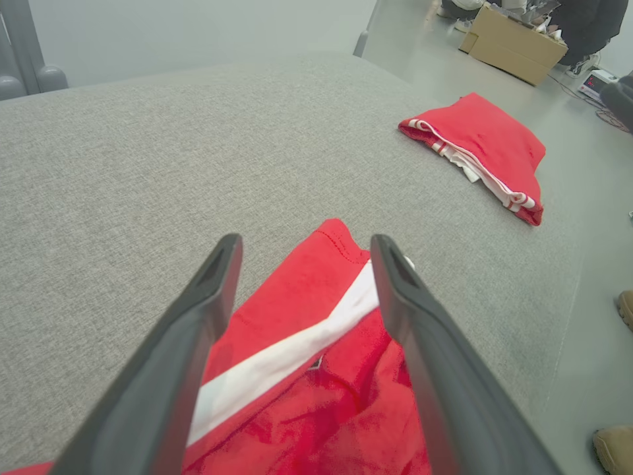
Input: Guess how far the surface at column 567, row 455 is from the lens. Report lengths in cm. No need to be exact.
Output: 58cm from the camera.
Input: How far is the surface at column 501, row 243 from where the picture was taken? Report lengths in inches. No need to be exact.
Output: Somewhere near 13in.
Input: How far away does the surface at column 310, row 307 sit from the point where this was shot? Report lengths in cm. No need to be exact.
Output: The depth is 18cm.
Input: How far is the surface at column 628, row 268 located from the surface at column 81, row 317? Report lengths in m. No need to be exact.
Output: Close to 1.43m.
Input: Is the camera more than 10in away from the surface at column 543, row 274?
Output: yes
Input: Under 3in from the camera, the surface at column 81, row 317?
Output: no
